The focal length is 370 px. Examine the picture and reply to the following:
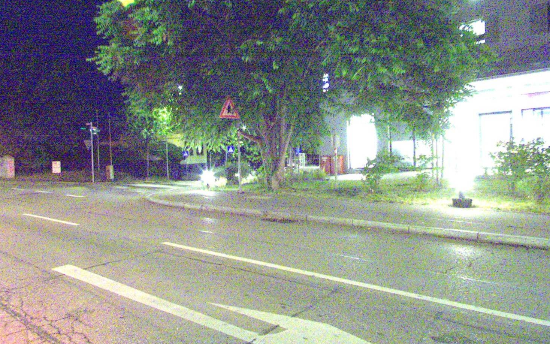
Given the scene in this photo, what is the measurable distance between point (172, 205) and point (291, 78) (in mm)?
5078

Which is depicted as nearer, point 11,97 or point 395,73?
point 395,73

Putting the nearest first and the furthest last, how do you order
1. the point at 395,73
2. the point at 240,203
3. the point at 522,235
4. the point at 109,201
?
the point at 522,235 < the point at 395,73 < the point at 240,203 < the point at 109,201

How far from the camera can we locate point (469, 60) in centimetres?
958

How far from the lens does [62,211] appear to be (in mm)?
10204

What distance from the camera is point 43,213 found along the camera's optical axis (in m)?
9.78

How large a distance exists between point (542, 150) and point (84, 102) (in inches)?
1230

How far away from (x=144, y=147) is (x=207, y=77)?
29.8m

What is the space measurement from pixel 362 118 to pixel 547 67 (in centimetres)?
809

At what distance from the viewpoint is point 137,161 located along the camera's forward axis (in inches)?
1455

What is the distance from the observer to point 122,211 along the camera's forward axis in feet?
33.5

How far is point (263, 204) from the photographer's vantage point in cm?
1012

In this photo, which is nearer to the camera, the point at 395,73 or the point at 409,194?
the point at 395,73

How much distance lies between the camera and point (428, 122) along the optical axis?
10787 mm

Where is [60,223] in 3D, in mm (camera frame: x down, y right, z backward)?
(1144, -4917, -8277)

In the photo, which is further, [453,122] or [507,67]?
[507,67]

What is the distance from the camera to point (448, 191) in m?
11.6

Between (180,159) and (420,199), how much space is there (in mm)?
32145

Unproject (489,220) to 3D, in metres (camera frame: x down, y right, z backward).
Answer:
(0.88, 4.00, -7.37)

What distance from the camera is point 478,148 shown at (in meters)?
19.7

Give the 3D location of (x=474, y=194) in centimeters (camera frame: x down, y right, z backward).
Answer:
(60, 541, -1071)

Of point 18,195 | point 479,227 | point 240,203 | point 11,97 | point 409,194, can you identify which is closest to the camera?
point 479,227

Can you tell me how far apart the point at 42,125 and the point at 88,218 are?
917 inches
